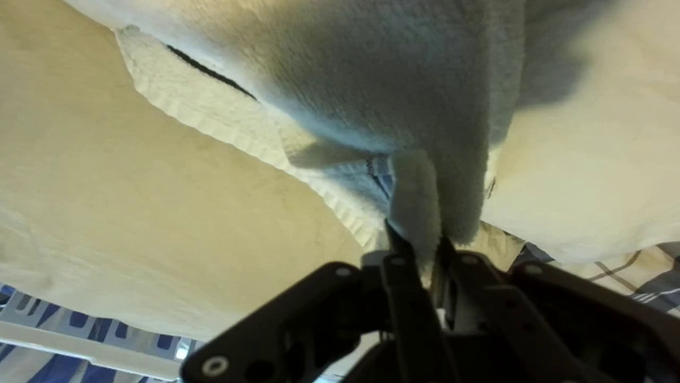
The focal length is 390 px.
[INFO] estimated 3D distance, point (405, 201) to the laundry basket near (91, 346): 60.0 centimeters
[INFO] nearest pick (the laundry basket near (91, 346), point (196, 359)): Point (196, 359)
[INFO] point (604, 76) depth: 19.1 centimeters
